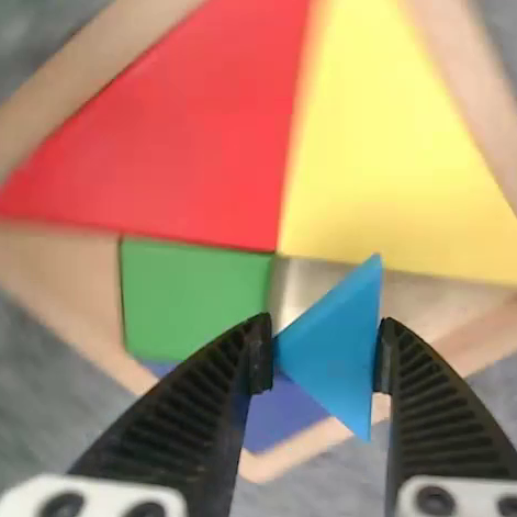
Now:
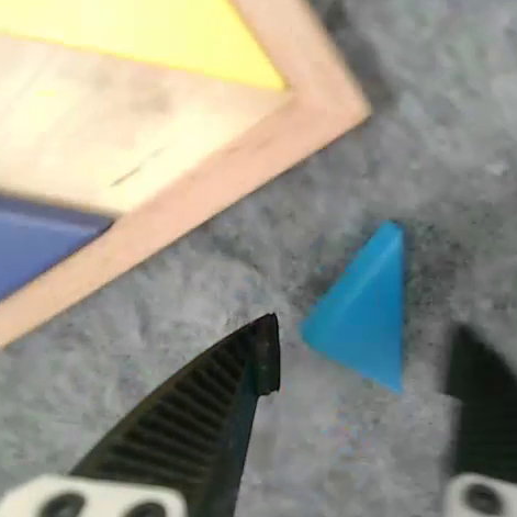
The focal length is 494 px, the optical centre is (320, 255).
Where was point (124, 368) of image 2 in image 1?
[355, 476]
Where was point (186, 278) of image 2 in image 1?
hidden
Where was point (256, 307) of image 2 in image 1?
hidden
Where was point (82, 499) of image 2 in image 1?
on the gripper
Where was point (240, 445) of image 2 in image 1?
on the gripper
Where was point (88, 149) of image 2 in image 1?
hidden
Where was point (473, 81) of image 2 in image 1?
out of view
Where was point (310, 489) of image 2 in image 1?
out of view
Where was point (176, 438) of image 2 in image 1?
on the gripper
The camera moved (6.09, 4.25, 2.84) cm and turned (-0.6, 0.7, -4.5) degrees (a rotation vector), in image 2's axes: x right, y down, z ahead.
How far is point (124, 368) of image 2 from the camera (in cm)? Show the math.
In image 1: (355, 476)
Lens distortion: small
Corrected for the turn = (355, 476) rotated by (0.6, -0.7, 4.5) degrees = (332, 472)
Shift in x = 332 - 124 = 208 px
Pixels from centre = 332 - 320 = 12 px
Depth = (focal length · move right - pixels from centre · move ahead) / shift = (494 · 6.09 - 12 · 2.84) / 208 = (3008.46 - 34.08) / 208 = 2974.38 / 208 = 14.3 cm
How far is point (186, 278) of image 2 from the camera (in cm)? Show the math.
In image 1: hidden, so can't triangulate
Estimated depth ≈ 12.8 cm
